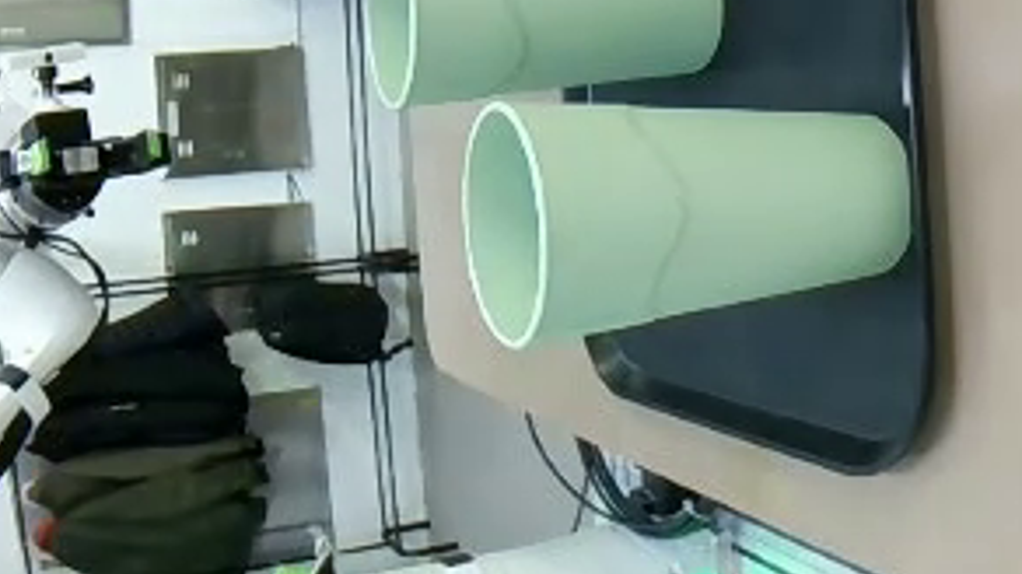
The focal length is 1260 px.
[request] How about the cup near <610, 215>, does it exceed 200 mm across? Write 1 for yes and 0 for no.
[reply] 0
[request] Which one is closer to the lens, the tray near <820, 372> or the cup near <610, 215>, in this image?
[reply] The cup, it seems.
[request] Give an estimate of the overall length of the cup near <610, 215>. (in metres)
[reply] 0.171 m.
